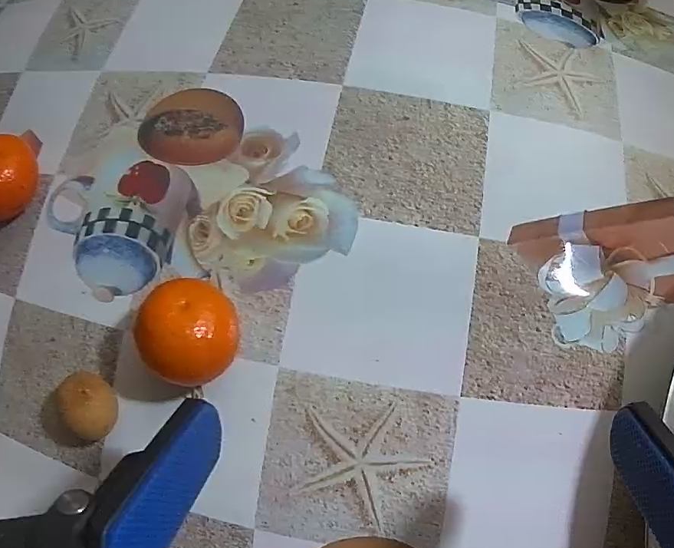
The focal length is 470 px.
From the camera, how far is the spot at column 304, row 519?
around 15.3 centimeters

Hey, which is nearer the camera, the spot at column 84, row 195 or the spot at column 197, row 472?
the spot at column 197, row 472

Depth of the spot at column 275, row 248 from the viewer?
around 18.1 centimeters

